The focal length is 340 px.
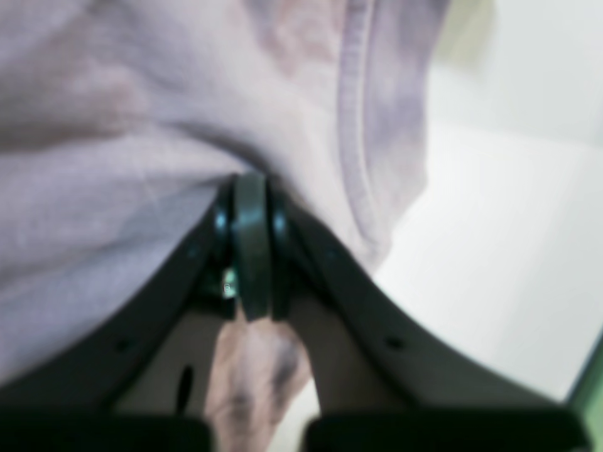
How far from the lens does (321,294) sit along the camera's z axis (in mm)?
75

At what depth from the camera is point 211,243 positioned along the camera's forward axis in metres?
0.085

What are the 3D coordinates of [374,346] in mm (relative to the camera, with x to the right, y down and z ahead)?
(12, 20, 60)

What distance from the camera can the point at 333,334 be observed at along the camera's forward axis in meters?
0.072

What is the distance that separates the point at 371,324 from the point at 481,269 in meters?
0.123

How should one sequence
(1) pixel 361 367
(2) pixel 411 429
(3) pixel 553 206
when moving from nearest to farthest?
(2) pixel 411 429, (1) pixel 361 367, (3) pixel 553 206

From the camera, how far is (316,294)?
0.255 ft

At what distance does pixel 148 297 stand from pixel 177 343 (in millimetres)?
11

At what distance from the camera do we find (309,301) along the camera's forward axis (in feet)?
0.272

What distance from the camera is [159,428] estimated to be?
0.119 ft

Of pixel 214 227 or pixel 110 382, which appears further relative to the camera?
pixel 214 227

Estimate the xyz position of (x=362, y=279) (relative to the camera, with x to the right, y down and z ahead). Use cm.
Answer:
(1.3, 1.2, 7.7)

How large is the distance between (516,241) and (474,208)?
0.108 feet

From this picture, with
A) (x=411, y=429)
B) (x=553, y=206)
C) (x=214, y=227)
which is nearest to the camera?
(x=411, y=429)

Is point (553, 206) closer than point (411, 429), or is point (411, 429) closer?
point (411, 429)

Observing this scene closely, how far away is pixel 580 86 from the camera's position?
0.168 metres

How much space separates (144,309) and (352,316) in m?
0.040

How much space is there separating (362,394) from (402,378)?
13 mm

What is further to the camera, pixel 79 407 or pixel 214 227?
pixel 214 227

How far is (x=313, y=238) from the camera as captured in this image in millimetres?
88

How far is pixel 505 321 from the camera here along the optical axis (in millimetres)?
181

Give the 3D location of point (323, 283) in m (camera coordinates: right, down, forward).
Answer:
(0.004, 0.012, 0.076)
